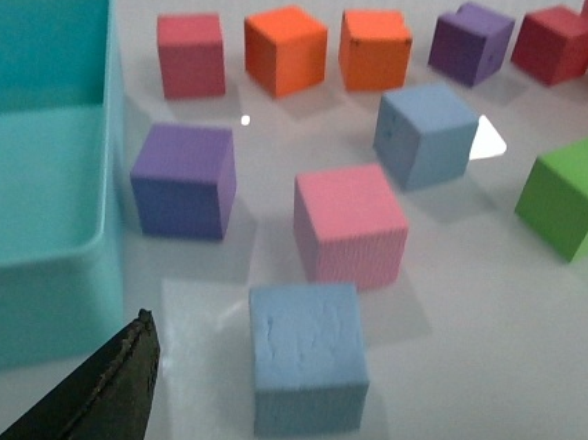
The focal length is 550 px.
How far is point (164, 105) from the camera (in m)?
0.521
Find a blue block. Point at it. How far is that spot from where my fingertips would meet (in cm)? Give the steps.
Where the fingertips would meet: pixel (364, 308), depth ~ 10.2 cm
Blue block: pixel (425, 134), depth ~ 41.2 cm
Forward = object depth - fingertip depth = 41.2 - 10.2 = 31.0 cm
Right of the fingertips ~ 7.3 cm
Down from the fingertips ~ -6.5 cm
Distance = sqrt(forward**2 + right**2 + down**2) = sqrt(31.0**2 + 7.3**2 + (-6.5)**2) = 32.5 cm
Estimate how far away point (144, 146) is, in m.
0.375
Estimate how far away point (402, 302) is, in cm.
37.2
